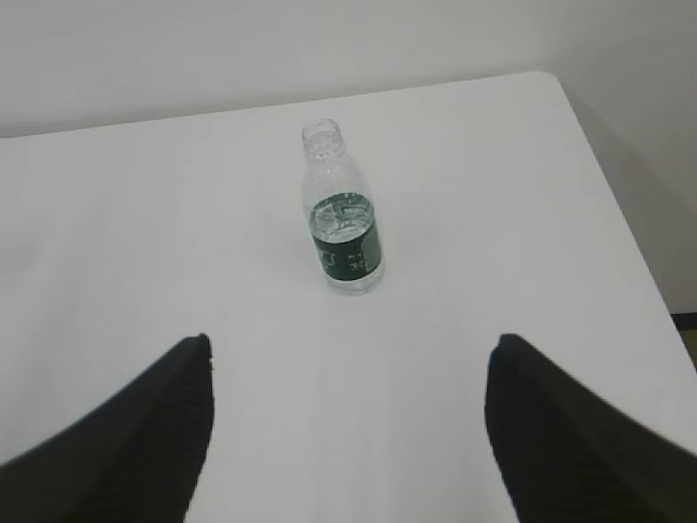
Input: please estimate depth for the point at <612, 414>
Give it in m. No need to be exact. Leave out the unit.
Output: 0.08
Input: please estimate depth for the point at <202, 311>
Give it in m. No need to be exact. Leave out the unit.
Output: 0.52
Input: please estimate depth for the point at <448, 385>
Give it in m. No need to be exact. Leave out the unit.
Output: 0.44
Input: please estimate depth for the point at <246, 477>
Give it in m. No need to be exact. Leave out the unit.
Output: 0.41
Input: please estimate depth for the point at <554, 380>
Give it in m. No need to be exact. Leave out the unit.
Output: 0.09
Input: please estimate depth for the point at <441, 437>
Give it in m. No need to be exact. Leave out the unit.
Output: 0.41
